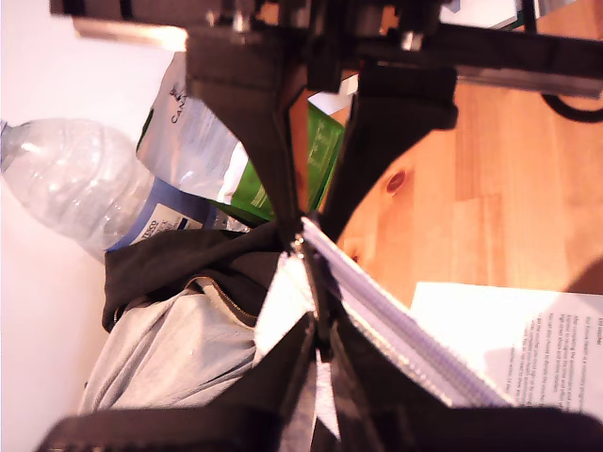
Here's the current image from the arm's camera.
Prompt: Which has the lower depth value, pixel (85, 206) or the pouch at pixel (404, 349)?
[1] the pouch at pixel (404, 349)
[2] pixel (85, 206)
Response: [1] the pouch at pixel (404, 349)

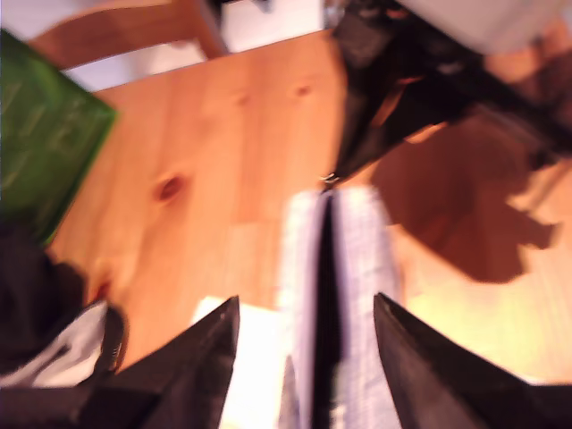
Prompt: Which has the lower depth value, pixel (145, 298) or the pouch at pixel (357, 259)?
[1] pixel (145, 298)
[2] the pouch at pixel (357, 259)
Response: [2] the pouch at pixel (357, 259)

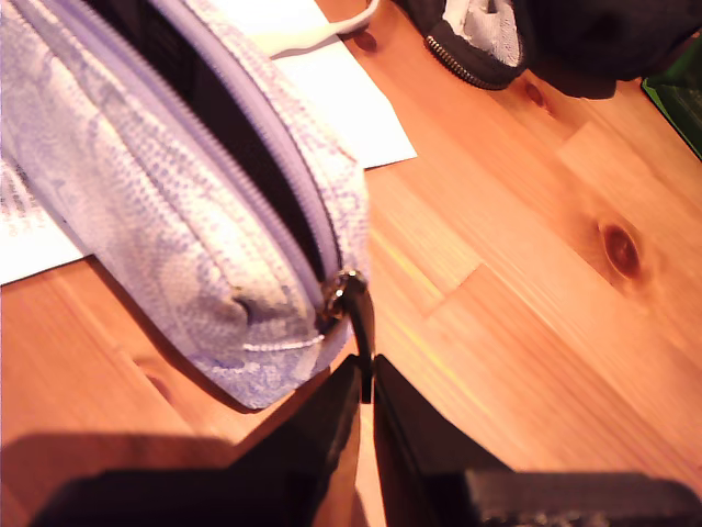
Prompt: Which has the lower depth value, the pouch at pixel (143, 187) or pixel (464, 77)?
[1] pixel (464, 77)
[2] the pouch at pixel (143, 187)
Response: [2] the pouch at pixel (143, 187)

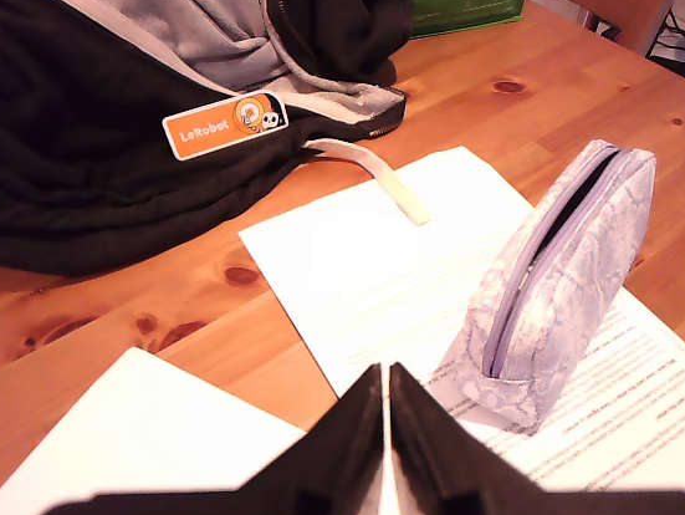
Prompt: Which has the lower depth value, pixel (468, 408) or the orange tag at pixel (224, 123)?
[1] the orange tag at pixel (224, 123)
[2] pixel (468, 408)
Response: [2] pixel (468, 408)

